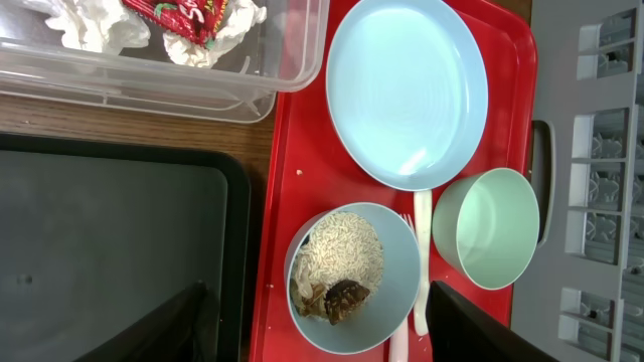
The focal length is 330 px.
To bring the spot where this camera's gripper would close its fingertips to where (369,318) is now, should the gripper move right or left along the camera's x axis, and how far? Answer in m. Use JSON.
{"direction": "right", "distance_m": 0.041}

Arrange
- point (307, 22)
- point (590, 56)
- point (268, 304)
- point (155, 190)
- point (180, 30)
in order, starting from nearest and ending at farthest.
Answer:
point (307, 22), point (180, 30), point (155, 190), point (268, 304), point (590, 56)

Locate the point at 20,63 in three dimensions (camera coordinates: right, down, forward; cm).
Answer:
(-17.7, -6.9, 18.9)

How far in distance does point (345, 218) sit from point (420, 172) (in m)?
0.09

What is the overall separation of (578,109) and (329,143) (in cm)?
27.6

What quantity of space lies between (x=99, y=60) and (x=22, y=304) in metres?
0.17

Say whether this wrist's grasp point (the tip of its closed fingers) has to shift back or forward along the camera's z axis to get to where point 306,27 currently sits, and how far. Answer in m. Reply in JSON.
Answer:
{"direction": "forward", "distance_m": 0.081}

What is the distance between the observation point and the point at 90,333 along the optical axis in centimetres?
22.0

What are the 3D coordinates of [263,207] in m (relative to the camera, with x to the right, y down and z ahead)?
(-0.049, 0.021, 0.266)

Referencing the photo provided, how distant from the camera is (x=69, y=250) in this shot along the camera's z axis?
0.702 feet

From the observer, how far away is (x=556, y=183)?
363 millimetres

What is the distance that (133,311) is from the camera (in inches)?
9.08

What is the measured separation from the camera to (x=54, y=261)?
211 mm

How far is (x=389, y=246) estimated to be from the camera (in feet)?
0.97

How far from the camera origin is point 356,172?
0.30m

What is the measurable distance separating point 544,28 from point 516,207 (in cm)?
21.0

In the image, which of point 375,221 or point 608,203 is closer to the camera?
point 375,221

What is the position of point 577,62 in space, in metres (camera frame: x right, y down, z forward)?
(0.272, -0.128, 0.345)

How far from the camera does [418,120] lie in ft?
1.07

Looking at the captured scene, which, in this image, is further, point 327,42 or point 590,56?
point 590,56

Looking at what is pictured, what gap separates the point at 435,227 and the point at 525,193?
101mm

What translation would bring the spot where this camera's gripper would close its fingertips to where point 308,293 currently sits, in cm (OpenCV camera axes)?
(-1.1, 5.6, 16.7)

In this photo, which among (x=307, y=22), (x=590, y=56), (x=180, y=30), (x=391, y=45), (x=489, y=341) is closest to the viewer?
(x=489, y=341)

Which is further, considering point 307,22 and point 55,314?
point 55,314

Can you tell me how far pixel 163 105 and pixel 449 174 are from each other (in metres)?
0.26

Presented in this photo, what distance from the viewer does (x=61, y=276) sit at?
213 millimetres

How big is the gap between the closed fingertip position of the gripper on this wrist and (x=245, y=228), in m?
0.15
